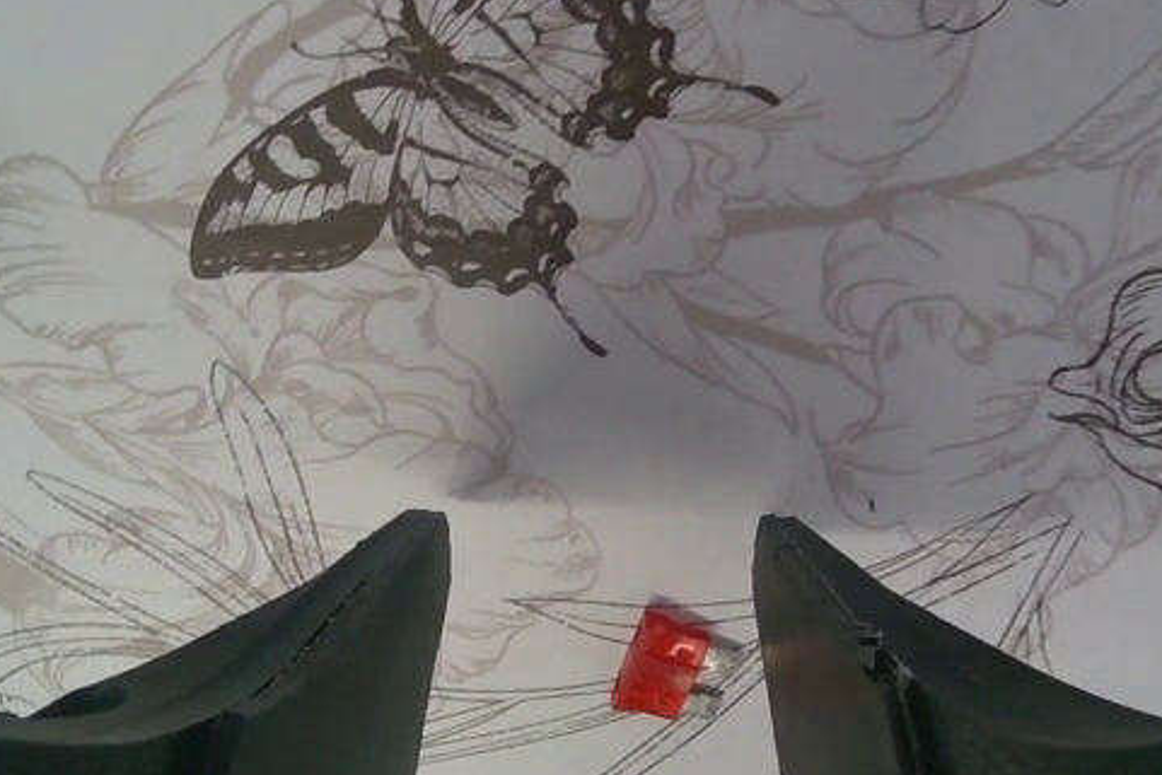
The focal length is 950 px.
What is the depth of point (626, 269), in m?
0.146
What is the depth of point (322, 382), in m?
0.155
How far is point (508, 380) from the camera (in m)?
0.152
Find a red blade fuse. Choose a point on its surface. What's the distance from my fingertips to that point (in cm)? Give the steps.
Where the fingertips would meet: pixel (577, 536), depth ~ 14.9 cm
Red blade fuse: pixel (672, 657), depth ~ 16.5 cm
Ahead = object depth - fingertip depth = 16.5 - 14.9 = 1.6 cm
Right of the fingertips ~ 1.6 cm
Down from the fingertips ~ 2.3 cm
Total distance = sqrt(ahead**2 + right**2 + down**2) = sqrt(1.6**2 + 1.6**2 + 2.3**2) = 3.2 cm
